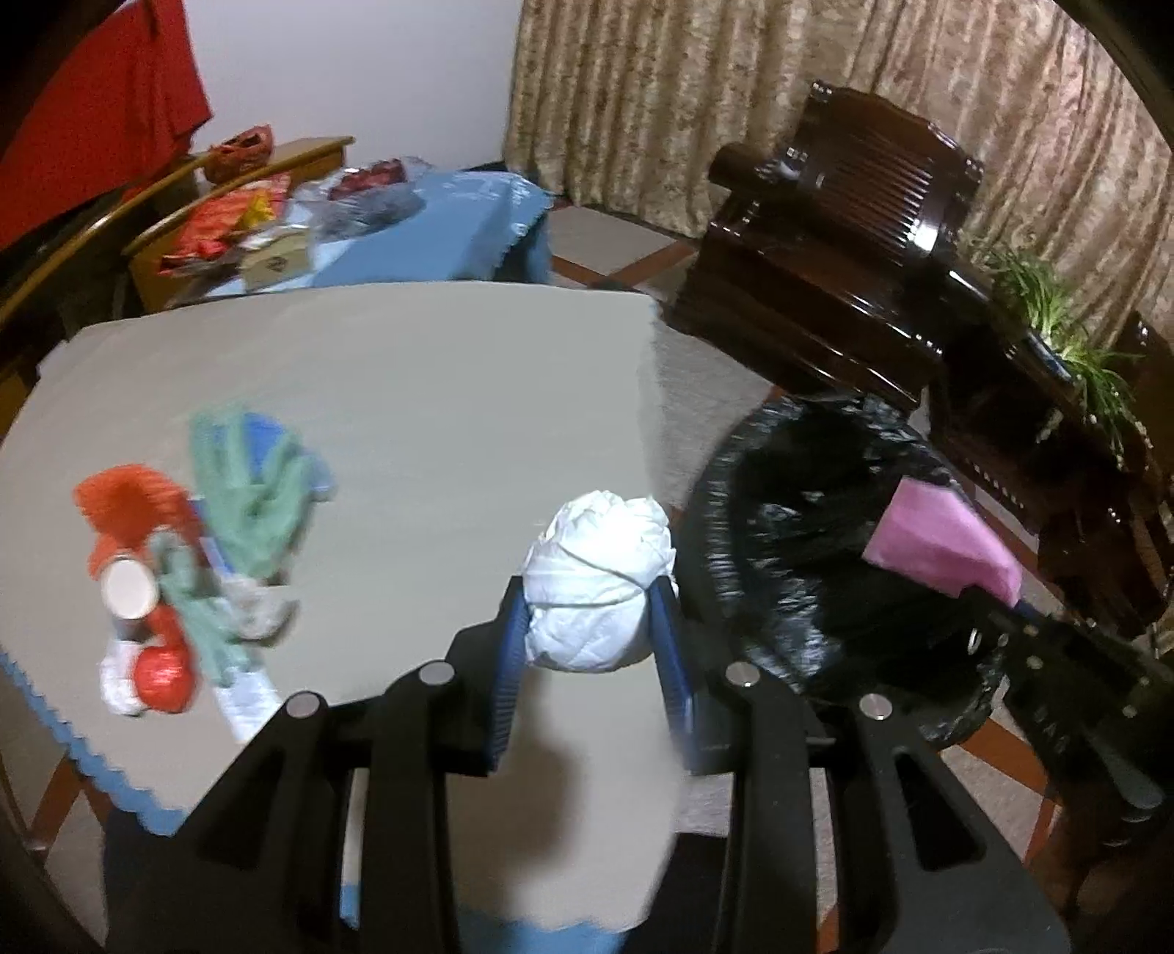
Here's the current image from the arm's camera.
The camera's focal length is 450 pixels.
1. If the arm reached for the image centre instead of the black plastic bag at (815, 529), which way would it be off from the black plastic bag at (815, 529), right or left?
Left
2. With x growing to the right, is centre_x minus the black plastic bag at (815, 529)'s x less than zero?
Yes
